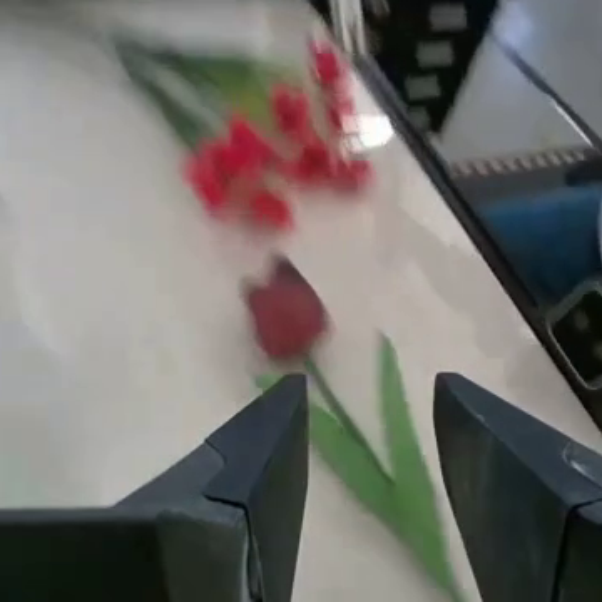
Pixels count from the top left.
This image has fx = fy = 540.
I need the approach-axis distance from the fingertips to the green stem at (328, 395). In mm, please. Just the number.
140
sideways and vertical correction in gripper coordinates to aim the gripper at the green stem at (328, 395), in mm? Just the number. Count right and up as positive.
(-7, -78)
